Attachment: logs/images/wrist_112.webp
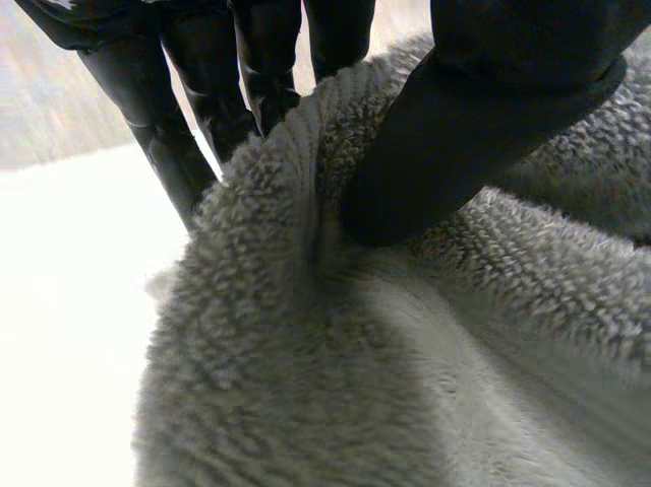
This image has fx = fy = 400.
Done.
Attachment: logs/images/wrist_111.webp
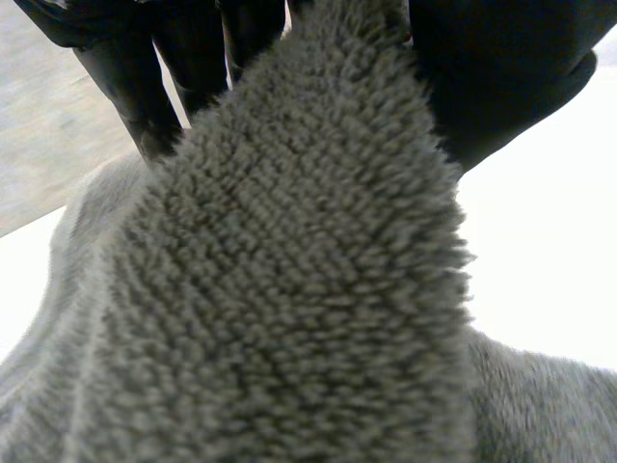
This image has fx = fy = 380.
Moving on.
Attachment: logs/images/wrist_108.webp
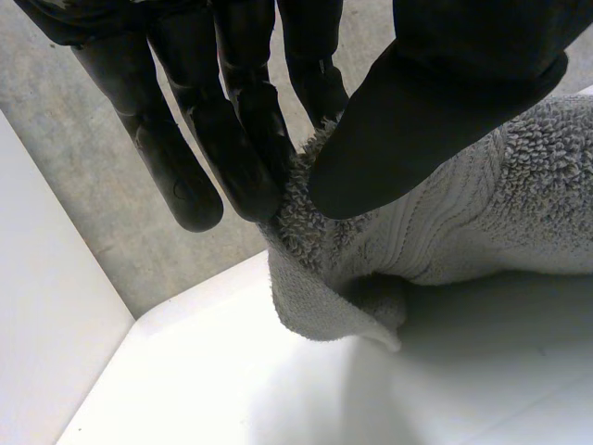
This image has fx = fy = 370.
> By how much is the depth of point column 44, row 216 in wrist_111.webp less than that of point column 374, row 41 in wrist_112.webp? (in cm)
16.6 cm.
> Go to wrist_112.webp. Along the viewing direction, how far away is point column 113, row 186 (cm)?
50.3 cm.
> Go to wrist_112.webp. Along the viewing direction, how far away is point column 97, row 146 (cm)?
62.3 cm.
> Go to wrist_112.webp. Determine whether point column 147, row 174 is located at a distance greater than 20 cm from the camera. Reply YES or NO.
YES.
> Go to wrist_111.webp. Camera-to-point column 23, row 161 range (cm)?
53.3 cm.
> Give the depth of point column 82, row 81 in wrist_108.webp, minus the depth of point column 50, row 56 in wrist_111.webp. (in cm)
9.2 cm.
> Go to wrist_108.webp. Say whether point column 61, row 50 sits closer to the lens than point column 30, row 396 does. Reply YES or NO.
NO.
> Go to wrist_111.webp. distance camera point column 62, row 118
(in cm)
53.7 cm.
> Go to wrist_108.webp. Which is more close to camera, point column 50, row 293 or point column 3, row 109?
Point column 50, row 293.
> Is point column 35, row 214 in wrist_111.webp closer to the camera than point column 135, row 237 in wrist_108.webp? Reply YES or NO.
YES.
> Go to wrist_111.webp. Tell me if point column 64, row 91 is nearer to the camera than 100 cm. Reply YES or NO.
YES.
